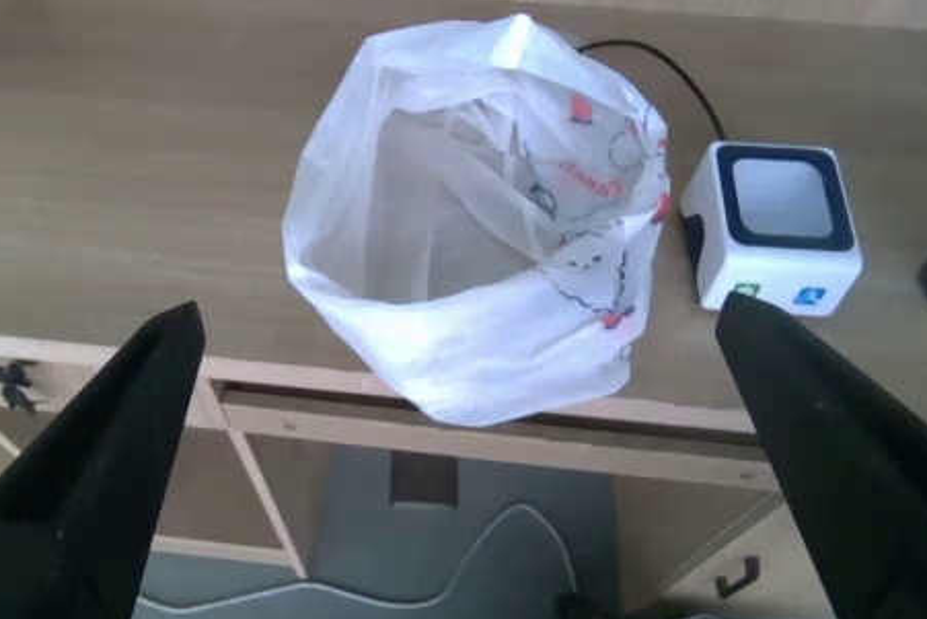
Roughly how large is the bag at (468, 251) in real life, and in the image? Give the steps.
True size ≈ 27.4 cm
Endpoints: (435, 417), (515, 16)
Size in the image = √((515 − 435)² + (417 − 16)²) = 409 px
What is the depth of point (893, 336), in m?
0.489
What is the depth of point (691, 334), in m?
0.486
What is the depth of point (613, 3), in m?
0.706
